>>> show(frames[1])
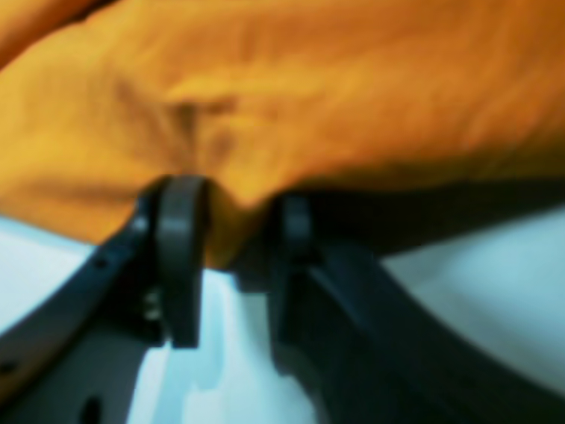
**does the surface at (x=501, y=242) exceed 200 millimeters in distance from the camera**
no

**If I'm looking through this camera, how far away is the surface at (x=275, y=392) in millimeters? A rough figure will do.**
116 millimeters

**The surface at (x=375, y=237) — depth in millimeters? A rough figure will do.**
106 millimeters

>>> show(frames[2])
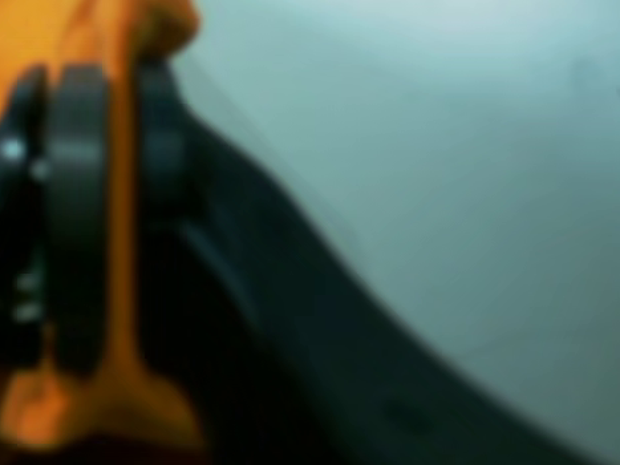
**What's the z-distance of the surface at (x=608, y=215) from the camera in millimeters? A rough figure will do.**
176 millimeters

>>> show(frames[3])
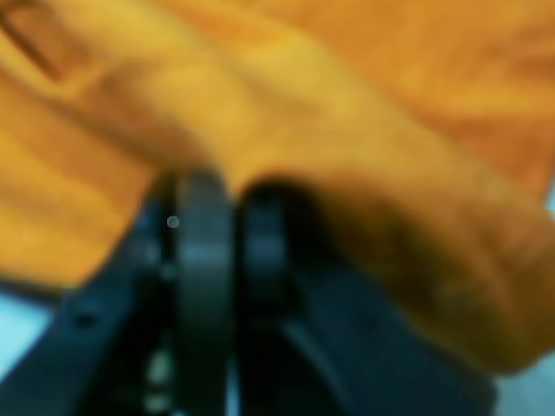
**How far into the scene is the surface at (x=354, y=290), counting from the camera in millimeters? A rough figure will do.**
89 millimeters

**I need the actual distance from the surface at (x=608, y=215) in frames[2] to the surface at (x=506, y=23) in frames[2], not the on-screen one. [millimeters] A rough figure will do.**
46 millimeters

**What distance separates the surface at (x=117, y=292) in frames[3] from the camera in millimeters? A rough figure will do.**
87 millimeters

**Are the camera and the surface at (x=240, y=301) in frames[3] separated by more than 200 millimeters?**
no

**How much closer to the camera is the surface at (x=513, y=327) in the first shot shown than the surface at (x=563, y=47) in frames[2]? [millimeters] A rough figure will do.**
79 millimeters

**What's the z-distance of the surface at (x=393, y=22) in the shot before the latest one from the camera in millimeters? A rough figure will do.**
176 millimeters

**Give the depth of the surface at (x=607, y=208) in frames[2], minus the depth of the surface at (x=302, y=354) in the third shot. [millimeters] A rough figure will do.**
95 millimeters

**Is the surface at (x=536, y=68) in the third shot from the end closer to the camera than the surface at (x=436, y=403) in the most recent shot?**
no

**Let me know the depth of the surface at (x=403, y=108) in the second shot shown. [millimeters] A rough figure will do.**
177 millimeters

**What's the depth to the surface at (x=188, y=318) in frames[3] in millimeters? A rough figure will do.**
91 millimeters

